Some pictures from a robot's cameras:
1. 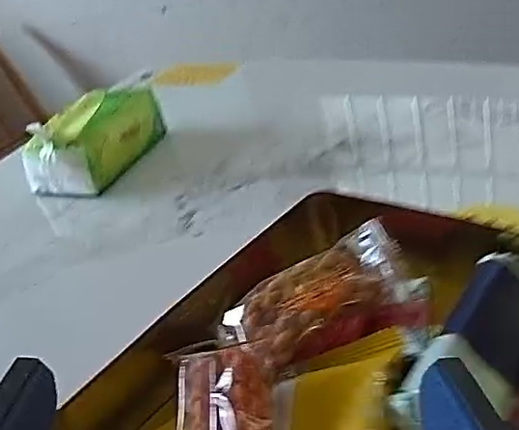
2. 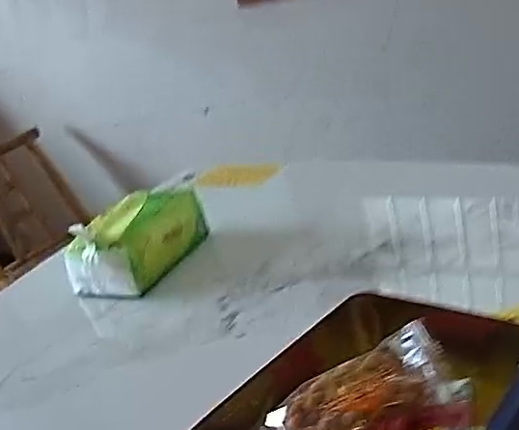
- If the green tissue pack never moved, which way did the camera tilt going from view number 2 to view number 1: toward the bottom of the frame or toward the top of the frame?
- Toward the bottom of the frame
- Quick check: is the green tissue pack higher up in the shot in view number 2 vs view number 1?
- No
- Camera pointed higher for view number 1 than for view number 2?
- No
